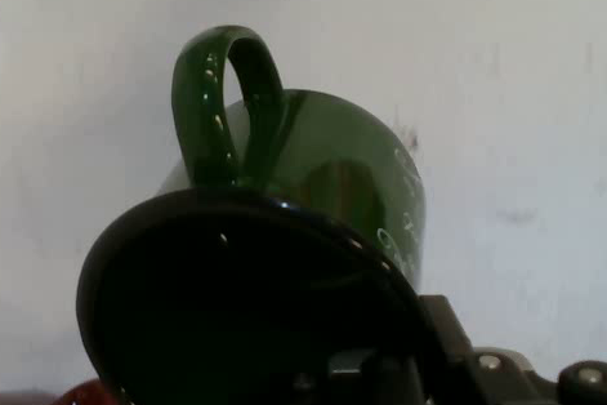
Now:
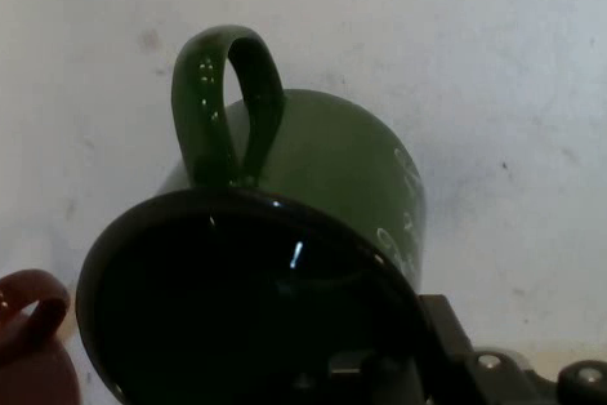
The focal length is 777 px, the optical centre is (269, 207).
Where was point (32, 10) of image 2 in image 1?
[151, 165]
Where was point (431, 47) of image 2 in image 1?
[464, 276]
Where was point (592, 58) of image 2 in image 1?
[586, 317]
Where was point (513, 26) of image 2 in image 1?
[530, 277]
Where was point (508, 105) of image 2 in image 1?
[516, 336]
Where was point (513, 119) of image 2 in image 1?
[518, 349]
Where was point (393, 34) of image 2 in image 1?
[437, 258]
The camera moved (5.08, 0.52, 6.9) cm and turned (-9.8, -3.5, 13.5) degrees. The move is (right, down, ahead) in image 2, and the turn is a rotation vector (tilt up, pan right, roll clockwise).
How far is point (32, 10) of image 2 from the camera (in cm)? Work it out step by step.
In image 1: (151, 165)
Lens distortion: small
With the camera's turn undone = (151, 165) rotated by (9.8, 3.5, -13.5) degrees = (175, 55)
Parallax in x = 175 - 32 = 143 px
Pixels from centre = 175 - 269 = -94 px
Depth = (focal length × move right - pixels from centre × move ahead) / parallax = (777 × 5.08 - (-94) × 6.9) / 143 = (3947.16 - (-648.6)) / 143 = 4595.76 / 143 = 32.1 cm
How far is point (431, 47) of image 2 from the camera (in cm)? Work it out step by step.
In image 1: (464, 276)
Lens distortion: small
With the camera's turn undone = (464, 276) rotated by (9.8, 3.5, -13.5) degrees = (511, 90)
Parallax in x = 511 - 431 = 80 px
Pixels from centre = 511 - 269 = 242 px
Depth = (focal length × move right - pixels from centre × move ahead) / parallax = (777 × 5.08 - 242 × 6.9) / 80 = (3947.16 - 1669.8) / 80 = 2277.36 / 80 = 28.5 cm
